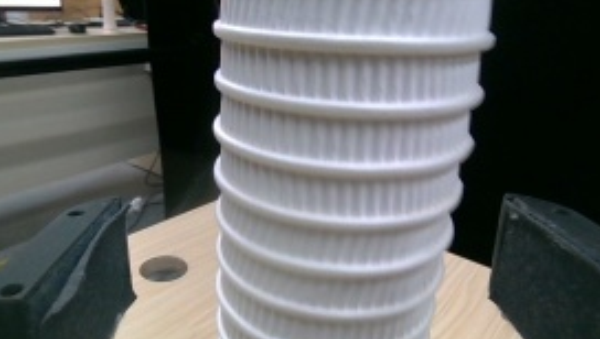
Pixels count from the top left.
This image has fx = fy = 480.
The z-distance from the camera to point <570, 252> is 8 centimeters.
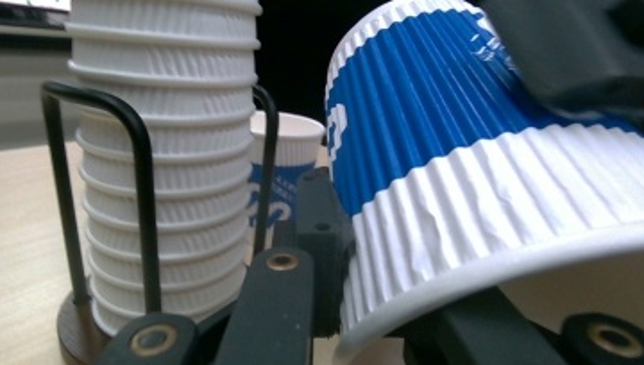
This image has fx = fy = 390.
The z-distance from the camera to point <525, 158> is 7 centimeters.
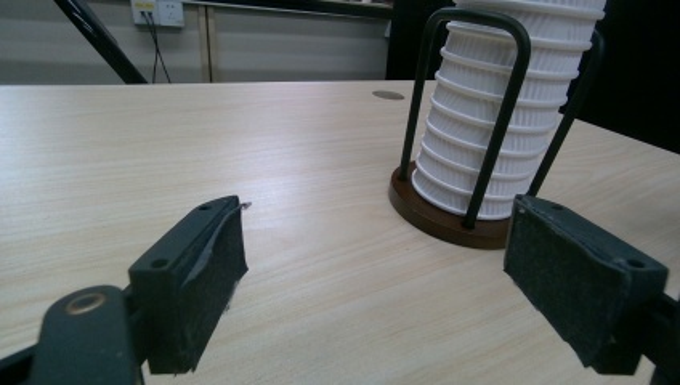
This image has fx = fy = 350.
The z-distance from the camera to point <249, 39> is 153 centimeters.
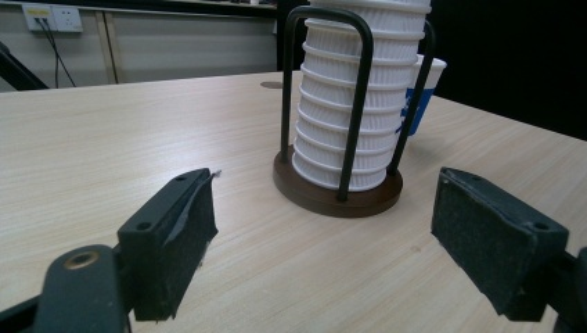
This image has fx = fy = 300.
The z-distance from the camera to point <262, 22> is 179 centimeters.
